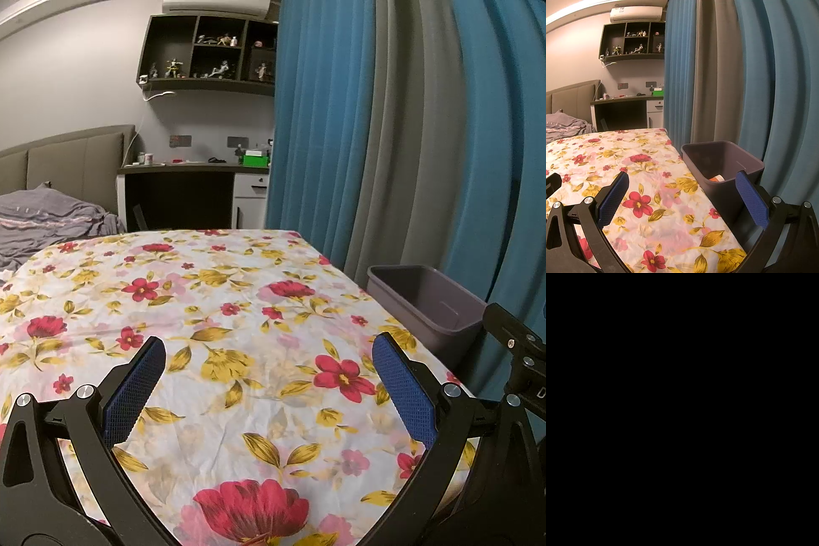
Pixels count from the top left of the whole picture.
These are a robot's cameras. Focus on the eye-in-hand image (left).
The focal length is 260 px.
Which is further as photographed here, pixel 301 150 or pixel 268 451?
pixel 301 150

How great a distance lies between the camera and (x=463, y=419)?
0.163 ft

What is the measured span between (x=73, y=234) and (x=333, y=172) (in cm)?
120.4

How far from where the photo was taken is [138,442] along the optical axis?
0.169 meters

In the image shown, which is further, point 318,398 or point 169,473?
point 318,398

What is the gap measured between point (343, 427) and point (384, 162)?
1.935 feet

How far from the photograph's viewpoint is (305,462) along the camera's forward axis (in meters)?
0.177

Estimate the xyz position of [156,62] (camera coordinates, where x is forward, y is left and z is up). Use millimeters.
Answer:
(1230, 847, 1529)

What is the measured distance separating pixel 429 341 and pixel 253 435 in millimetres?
292

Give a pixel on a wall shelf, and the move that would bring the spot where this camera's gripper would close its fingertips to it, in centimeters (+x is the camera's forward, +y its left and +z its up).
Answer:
(209, 55), offset (114.5, 44.1, 157.9)

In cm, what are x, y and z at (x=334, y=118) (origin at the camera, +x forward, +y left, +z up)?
(75.6, -21.9, 53.8)

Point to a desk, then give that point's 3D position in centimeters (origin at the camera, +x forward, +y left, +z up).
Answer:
(188, 185), at (153.2, 55.5, 57.4)

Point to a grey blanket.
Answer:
(20, 227)

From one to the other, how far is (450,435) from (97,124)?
7.376ft

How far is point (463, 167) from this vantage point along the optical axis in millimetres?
429

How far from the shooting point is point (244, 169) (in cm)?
141.9

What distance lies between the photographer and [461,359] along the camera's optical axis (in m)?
0.416

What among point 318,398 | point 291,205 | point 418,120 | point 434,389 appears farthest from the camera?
point 291,205

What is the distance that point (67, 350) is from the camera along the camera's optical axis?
239mm

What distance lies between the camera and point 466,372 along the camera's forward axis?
1.320ft
